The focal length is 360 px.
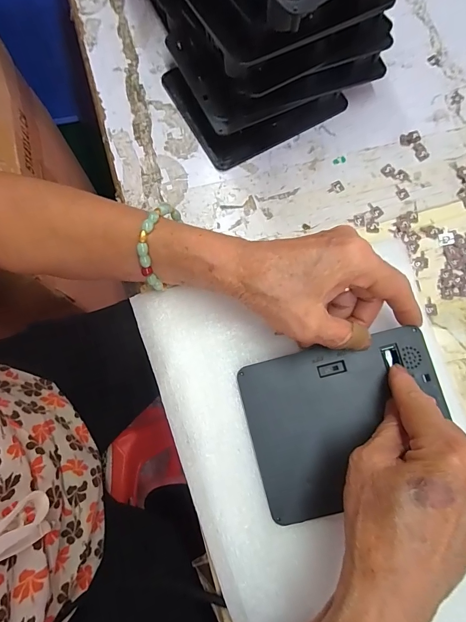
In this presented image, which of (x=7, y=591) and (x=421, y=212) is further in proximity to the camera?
(x=421, y=212)

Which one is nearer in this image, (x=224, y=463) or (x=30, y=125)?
(x=224, y=463)

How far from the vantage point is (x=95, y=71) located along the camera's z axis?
353 mm

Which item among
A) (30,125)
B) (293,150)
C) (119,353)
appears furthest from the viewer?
(30,125)

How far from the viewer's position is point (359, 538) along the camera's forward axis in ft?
0.55

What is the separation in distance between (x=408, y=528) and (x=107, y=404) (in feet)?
1.49

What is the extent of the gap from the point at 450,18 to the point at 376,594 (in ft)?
1.56

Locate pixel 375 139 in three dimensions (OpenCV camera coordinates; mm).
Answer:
(123, -144, 336)

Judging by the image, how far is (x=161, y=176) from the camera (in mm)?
323

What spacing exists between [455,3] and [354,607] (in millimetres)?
504

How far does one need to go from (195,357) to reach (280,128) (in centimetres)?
21.2

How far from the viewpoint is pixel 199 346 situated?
0.879ft

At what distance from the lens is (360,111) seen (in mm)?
346

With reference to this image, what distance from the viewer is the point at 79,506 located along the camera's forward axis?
13.40 inches

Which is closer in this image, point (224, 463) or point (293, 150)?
point (224, 463)

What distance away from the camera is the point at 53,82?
758mm

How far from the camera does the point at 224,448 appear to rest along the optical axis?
0.817ft

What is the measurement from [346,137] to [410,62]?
10.1 cm

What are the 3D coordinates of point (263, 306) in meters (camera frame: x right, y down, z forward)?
(0.018, 0.001, 0.223)

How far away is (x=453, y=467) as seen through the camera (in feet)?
0.54

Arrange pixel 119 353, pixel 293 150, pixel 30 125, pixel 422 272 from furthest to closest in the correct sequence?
pixel 30 125 > pixel 119 353 > pixel 293 150 > pixel 422 272

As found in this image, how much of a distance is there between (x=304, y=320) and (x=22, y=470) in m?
0.25

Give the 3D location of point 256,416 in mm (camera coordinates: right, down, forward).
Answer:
(17, 79, 255)
